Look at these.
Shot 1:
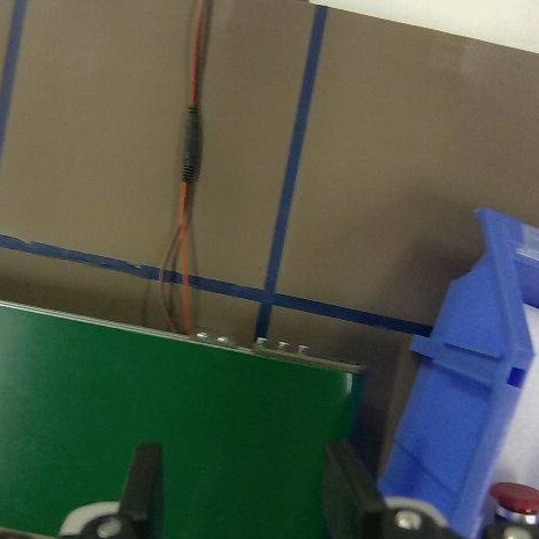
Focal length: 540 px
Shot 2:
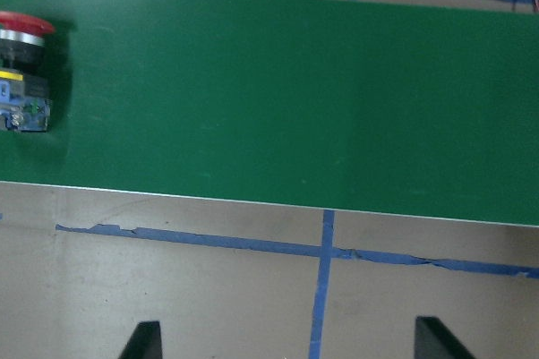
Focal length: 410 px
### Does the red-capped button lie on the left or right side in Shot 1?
right

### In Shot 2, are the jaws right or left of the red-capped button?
right

